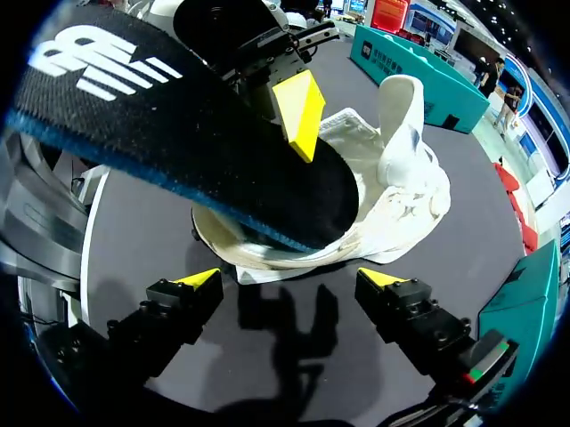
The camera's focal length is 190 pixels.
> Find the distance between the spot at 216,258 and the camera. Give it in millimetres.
187 mm
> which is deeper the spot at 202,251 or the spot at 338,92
the spot at 338,92
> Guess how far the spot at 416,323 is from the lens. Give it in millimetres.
45 mm
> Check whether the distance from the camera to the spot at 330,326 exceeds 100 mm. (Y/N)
Y
